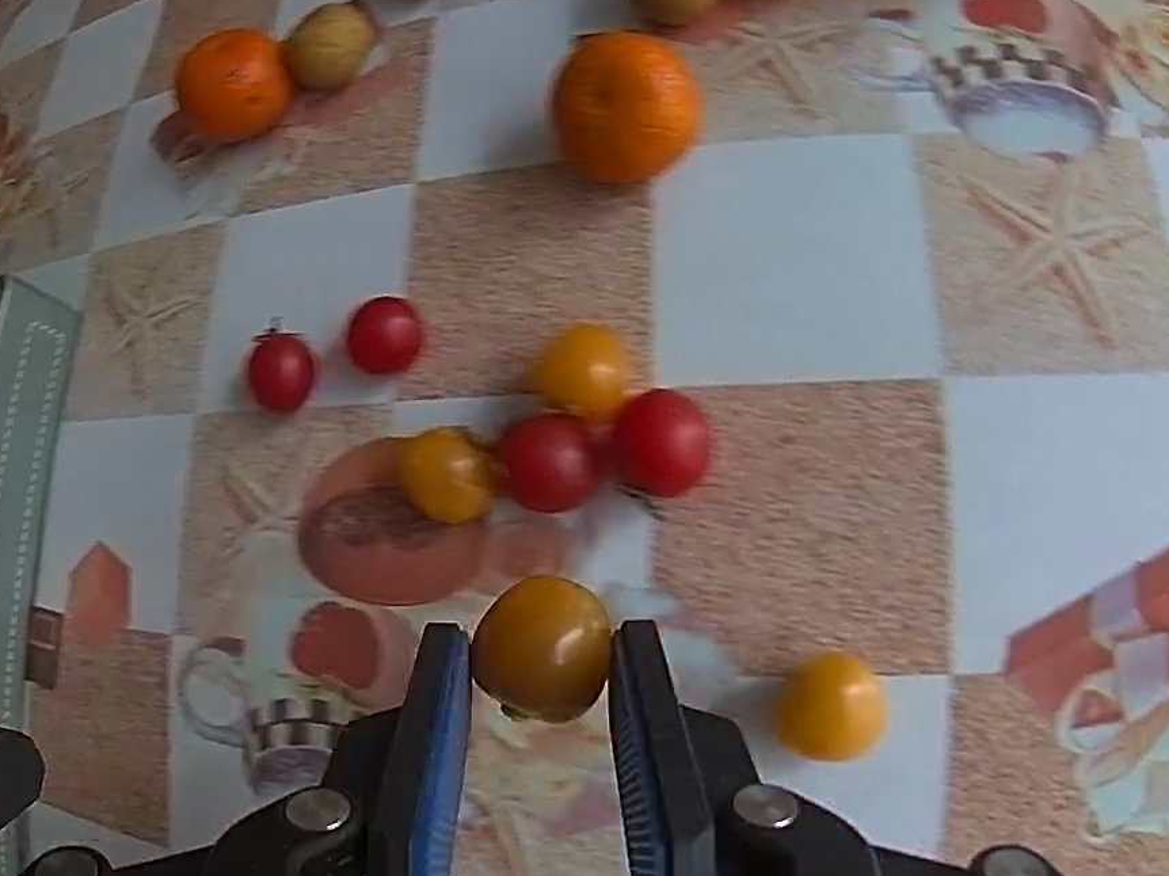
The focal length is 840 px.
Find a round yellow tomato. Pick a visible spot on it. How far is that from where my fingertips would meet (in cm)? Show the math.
Where the fingertips would meet: at (541, 672), depth ~ 12.9 cm
Round yellow tomato: at (445, 473), depth ~ 17.9 cm
Ahead = object depth - fingertip depth = 17.9 - 12.9 = 5.0 cm
Right of the fingertips ~ -2.0 cm
Down from the fingertips ~ -3.0 cm
Straight-line distance = sqrt(ahead**2 + right**2 + down**2) = sqrt(5.0**2 + (-2.0)**2 + (-3.0)**2) = 6.2 cm
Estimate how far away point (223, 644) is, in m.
0.21
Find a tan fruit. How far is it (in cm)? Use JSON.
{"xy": [332, 38], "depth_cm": 22.0}
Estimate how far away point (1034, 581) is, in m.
0.15
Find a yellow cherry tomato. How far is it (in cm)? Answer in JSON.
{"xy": [829, 712], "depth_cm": 14.3}
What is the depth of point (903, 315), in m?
0.17
